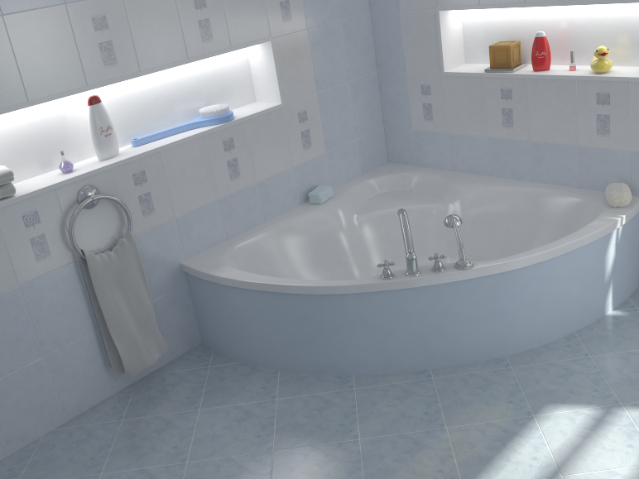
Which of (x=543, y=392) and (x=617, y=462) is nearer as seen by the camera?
(x=617, y=462)

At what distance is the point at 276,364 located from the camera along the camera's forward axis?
3.32m

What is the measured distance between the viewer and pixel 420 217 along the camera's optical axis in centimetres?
394

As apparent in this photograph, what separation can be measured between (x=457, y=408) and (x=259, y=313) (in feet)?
3.10

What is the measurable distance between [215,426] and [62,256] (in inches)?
37.1

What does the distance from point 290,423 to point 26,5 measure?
6.22ft

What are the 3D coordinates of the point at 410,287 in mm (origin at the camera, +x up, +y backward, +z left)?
(-195, -2980, -373)

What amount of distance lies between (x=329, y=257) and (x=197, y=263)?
74cm

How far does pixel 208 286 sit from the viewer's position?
3.37 m

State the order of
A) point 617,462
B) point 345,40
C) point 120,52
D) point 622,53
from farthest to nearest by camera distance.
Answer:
point 345,40 > point 622,53 > point 120,52 > point 617,462

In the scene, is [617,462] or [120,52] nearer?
[617,462]

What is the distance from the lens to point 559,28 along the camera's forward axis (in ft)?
11.7

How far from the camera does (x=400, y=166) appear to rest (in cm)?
432

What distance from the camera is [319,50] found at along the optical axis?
3870mm

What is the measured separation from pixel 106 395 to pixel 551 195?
2322 millimetres

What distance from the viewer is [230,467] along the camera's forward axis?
9.06 ft

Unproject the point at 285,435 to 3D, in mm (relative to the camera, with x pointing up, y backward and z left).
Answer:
(-768, -2885, 134)

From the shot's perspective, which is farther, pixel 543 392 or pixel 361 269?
pixel 361 269

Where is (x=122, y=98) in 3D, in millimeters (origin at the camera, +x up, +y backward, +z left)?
(634, -3323, 888)

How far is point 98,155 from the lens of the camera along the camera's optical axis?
3179mm

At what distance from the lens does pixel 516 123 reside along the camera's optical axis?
3701mm

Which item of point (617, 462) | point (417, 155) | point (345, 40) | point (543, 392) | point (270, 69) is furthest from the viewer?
point (417, 155)

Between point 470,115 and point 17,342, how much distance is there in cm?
246
